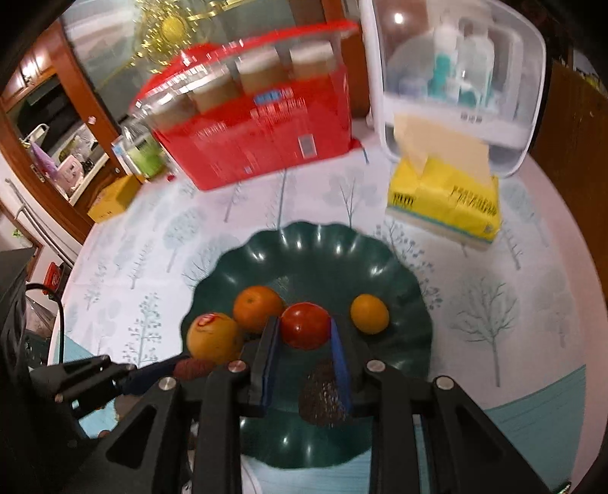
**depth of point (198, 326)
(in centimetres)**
18.1 centimetres

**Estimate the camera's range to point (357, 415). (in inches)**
2.6 inches

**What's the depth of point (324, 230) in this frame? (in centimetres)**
24.3 centimetres

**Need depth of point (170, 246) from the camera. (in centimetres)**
32.5 centimetres

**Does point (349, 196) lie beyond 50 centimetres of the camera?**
No

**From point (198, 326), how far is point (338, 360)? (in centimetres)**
13.8 centimetres

